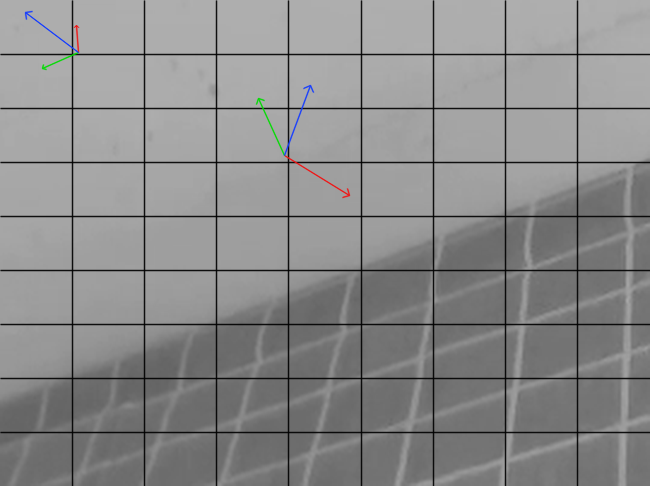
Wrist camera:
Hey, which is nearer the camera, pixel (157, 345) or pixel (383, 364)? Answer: Pixel (383, 364)
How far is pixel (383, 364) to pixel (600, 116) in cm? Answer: 14.2 centimeters
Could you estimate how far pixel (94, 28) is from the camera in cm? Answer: 63.5 centimeters
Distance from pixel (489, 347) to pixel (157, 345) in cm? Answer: 21.4 centimeters
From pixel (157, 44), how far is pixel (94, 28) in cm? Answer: 2.7 centimeters
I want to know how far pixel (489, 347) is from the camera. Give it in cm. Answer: 58.6 centimeters
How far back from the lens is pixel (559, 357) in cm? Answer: 55.8 centimeters
